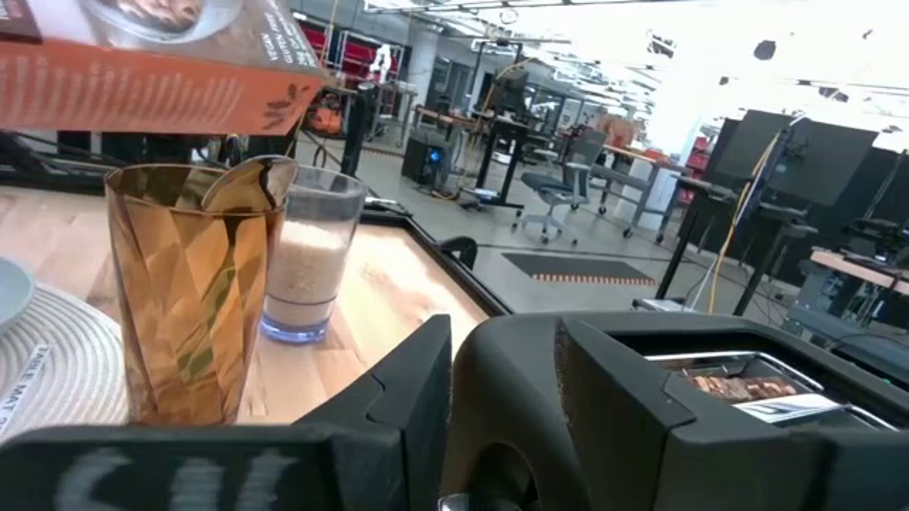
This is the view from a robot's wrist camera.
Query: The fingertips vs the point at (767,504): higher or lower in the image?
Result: higher
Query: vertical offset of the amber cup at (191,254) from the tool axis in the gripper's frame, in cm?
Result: down 2.3 centimeters
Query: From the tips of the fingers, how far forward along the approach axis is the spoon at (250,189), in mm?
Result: 157 millimeters
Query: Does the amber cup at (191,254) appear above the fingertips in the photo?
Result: yes
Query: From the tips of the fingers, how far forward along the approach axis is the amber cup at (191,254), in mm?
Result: 119 millimeters
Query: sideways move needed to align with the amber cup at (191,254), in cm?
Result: left 14.6 centimeters
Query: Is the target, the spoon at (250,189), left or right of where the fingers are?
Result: left
